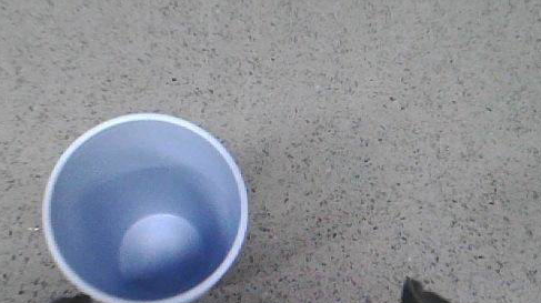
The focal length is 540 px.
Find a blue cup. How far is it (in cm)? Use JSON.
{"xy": [148, 212], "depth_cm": 31.1}
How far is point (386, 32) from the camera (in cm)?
36.9
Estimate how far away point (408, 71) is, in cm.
36.1
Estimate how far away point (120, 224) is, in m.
0.30
